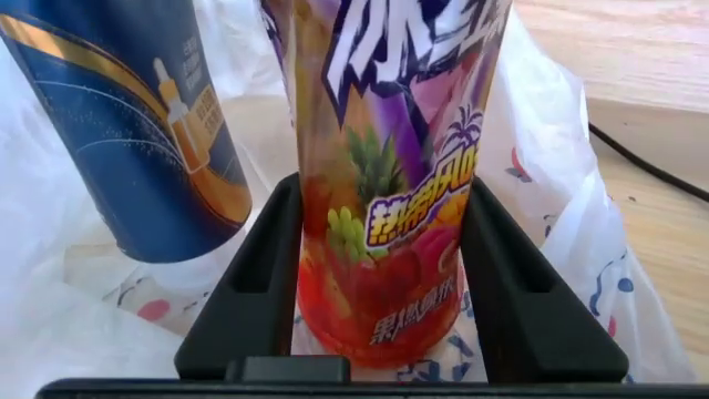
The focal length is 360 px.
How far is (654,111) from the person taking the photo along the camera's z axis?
292mm
